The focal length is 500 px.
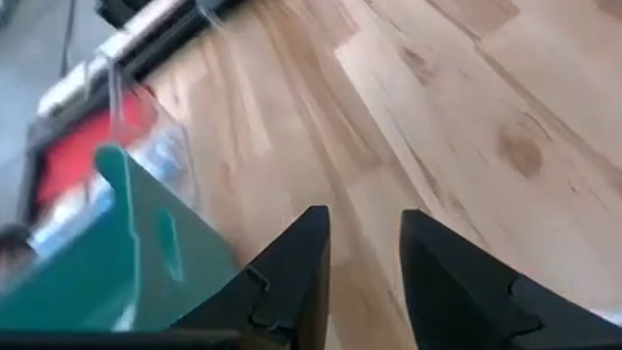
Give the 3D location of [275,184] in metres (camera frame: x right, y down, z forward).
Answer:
(-0.029, 0.008, 0.409)

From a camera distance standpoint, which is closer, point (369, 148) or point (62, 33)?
point (369, 148)

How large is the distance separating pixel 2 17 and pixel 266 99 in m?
5.897

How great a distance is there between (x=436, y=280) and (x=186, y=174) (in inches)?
16.92

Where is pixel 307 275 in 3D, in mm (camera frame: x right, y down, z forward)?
(0, 15, 74)

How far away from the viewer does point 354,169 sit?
36.8 cm

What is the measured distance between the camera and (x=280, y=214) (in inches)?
15.33

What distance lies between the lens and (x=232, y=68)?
0.543 meters

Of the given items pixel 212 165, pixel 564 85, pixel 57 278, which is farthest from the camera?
pixel 212 165

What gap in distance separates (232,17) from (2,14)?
5.807 metres

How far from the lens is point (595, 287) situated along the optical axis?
0.787 feet

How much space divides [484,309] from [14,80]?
4505 millimetres

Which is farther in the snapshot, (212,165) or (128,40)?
(128,40)

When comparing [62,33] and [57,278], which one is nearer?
[57,278]

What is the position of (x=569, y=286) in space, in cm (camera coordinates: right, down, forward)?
(12.9, 5.6, 24.7)

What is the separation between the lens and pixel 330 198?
0.367 meters

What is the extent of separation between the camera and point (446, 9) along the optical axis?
39.6 centimetres

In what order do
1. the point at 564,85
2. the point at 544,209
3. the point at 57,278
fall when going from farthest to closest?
the point at 57,278 > the point at 564,85 > the point at 544,209

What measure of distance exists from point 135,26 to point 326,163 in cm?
48.8

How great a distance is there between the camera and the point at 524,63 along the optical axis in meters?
0.327

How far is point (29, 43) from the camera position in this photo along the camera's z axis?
161.70 inches

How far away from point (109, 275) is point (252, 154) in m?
0.157

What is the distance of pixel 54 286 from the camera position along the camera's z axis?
0.418 meters
